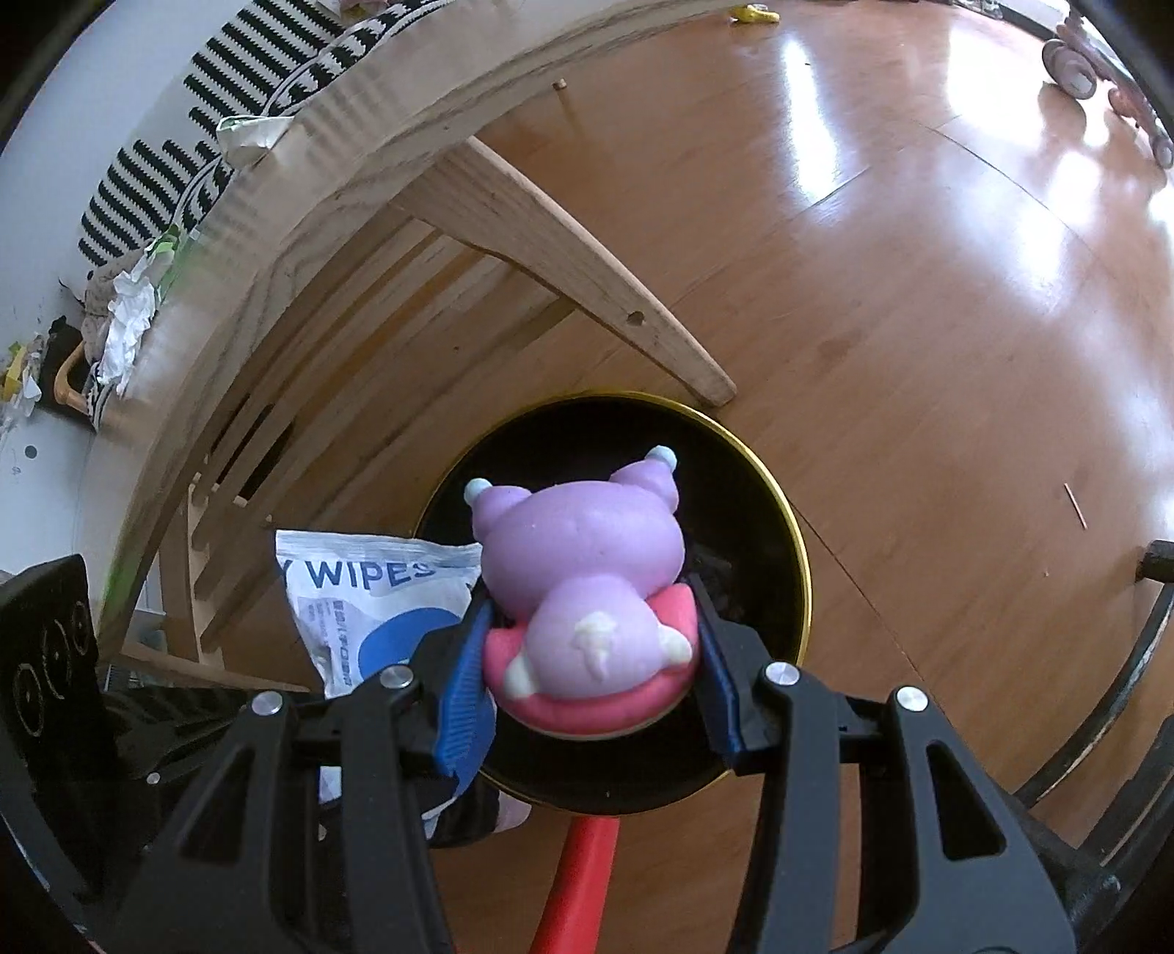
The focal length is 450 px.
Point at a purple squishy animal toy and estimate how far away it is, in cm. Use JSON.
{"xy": [596, 654], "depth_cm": 8.6}
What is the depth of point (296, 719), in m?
0.064
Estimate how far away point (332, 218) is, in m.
0.112
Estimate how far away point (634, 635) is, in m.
0.089
